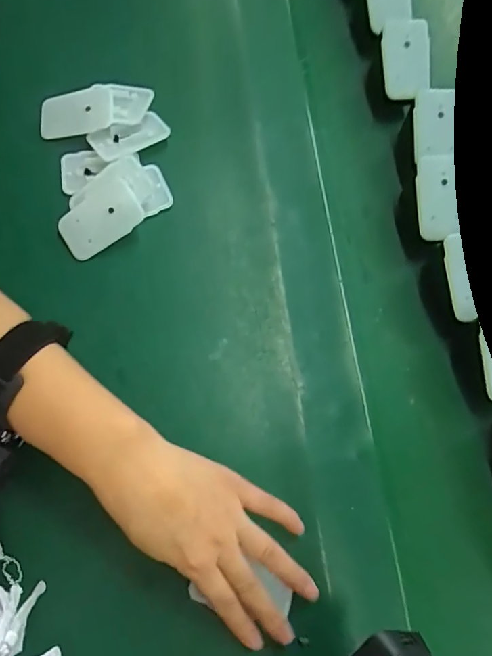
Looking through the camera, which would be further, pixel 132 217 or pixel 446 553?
pixel 132 217

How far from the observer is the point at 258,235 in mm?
402

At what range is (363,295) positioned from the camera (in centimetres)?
39.5

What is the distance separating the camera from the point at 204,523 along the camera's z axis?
0.251 m

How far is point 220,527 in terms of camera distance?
0.255 meters

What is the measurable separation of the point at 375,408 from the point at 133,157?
0.950 feet

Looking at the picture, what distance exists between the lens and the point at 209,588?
0.254 m

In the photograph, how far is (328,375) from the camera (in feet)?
1.187

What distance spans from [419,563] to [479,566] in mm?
43

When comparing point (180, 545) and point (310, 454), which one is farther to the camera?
point (310, 454)

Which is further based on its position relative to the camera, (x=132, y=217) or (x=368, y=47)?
(x=368, y=47)

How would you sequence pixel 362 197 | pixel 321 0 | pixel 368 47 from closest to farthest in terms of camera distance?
pixel 362 197 < pixel 368 47 < pixel 321 0

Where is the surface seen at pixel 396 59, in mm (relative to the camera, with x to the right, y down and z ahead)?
(121, -219, 457)

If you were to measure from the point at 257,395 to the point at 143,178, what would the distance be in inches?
8.12

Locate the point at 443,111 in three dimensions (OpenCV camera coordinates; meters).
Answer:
(0.156, -0.169, 0.440)

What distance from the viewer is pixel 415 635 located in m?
0.231

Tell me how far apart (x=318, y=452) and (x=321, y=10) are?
46.2 cm

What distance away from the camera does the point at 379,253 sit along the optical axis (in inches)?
16.38

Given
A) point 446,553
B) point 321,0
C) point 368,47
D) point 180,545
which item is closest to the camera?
point 180,545

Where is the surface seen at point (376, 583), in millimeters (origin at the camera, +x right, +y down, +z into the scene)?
(93, 185, 310)

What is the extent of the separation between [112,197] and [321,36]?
30.4cm

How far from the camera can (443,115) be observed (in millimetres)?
439

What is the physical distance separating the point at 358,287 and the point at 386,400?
3.74 inches
